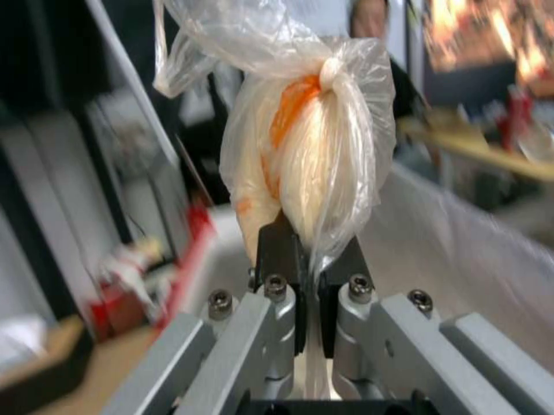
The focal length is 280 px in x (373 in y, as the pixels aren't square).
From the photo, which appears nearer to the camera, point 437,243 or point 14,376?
point 437,243

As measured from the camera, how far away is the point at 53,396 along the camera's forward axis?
0.56m

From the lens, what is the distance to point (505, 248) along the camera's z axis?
0.21 metres

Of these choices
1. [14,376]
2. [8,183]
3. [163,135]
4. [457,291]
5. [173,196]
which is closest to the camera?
[457,291]

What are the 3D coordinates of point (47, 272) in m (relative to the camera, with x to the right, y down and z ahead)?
(-0.600, 0.129, 0.720)

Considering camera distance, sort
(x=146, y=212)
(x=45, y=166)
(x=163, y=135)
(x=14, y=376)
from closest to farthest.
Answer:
(x=14, y=376), (x=45, y=166), (x=163, y=135), (x=146, y=212)

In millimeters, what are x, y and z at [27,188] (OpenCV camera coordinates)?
(-654, -36, 724)

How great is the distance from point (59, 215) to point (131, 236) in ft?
1.43

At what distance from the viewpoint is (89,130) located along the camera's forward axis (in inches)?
42.30

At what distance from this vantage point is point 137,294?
99.4 centimetres

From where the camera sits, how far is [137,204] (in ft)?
5.12

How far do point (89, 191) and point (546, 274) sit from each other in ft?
4.01

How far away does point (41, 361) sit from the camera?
1.789 feet

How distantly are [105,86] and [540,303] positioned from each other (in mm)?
1211

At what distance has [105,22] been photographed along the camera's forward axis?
0.88 metres

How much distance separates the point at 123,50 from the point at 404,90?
1.43 meters

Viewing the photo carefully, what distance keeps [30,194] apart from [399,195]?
0.90m

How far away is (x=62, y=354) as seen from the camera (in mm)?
551

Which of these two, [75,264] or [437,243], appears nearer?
[437,243]

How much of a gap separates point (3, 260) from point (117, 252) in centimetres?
48.9

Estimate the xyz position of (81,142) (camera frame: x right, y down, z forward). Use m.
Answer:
(-0.733, -0.182, 1.037)

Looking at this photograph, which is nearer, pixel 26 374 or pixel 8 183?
pixel 26 374

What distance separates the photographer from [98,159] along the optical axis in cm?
110.9
